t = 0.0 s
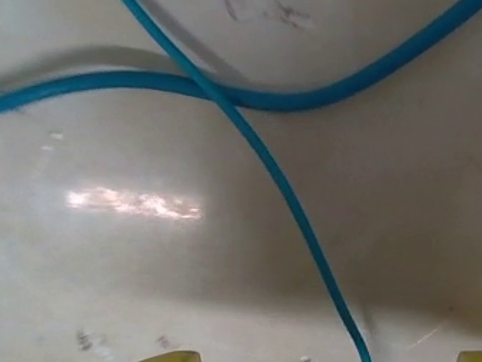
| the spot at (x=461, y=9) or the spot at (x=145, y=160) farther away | The spot at (x=145, y=160). |
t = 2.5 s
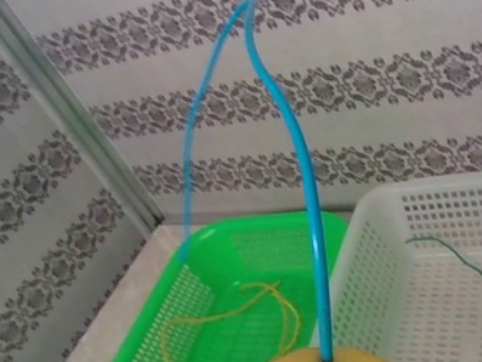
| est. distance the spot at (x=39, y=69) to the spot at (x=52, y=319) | 0.399 m. |
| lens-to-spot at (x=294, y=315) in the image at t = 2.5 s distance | 0.736 m. |
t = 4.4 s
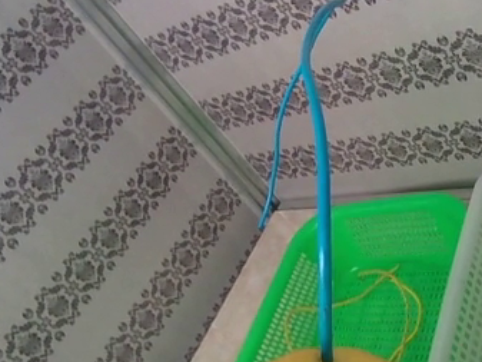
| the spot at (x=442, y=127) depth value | 0.738 m. |
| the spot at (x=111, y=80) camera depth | 0.919 m. |
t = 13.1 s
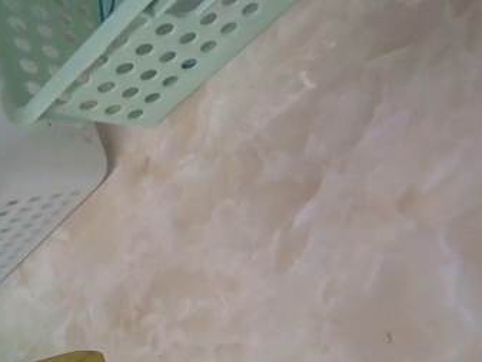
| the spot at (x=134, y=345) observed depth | 0.333 m. |
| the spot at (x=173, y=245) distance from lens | 0.322 m. |
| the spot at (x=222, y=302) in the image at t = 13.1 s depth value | 0.295 m. |
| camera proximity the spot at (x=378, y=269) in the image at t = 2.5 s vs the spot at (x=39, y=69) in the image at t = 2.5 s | The spot at (x=378, y=269) in the image at t = 2.5 s. |
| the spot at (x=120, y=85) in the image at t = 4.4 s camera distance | 0.931 m. |
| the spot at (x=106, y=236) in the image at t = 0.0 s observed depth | 0.112 m. |
